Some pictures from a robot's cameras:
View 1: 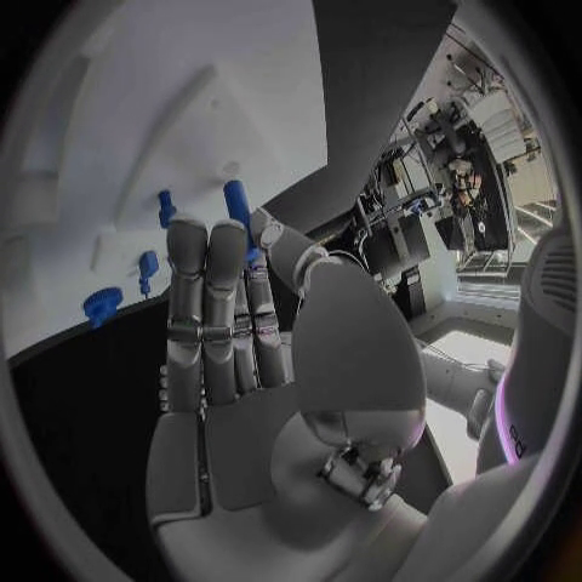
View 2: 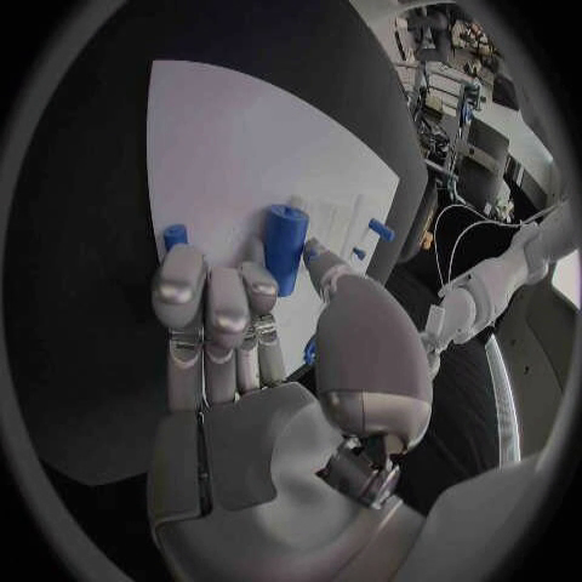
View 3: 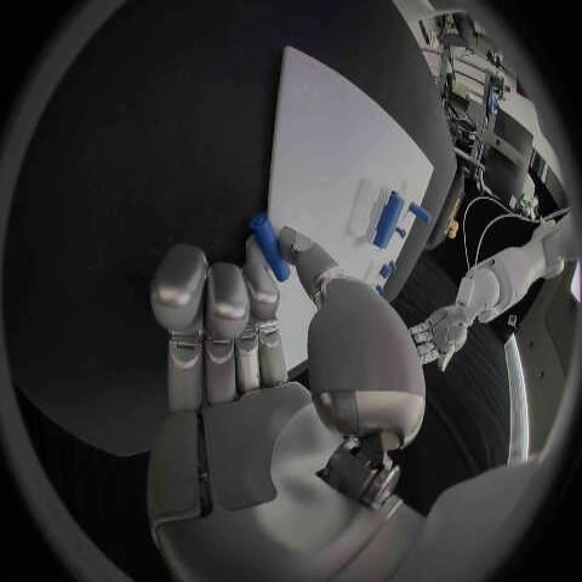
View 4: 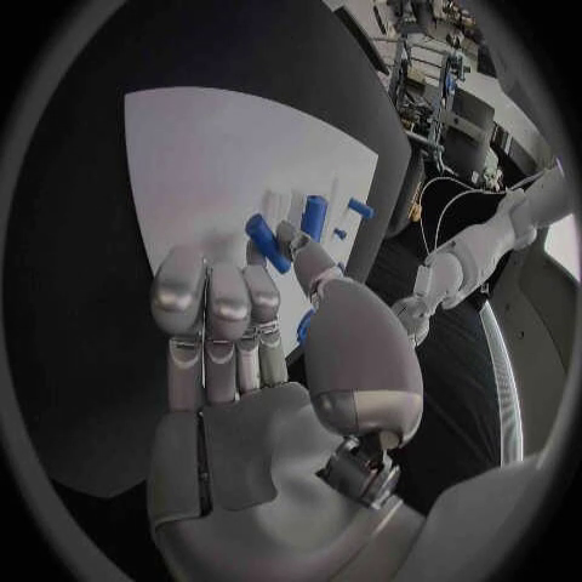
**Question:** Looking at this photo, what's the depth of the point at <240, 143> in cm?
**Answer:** about 10.3 centimetres

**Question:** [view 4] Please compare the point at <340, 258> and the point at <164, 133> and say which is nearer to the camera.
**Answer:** the point at <164, 133>

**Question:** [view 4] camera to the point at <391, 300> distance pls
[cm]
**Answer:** about 130.7 centimetres

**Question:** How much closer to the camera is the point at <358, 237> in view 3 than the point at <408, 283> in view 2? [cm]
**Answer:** 173.6 centimetres

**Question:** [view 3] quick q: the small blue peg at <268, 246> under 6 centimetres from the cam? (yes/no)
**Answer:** no

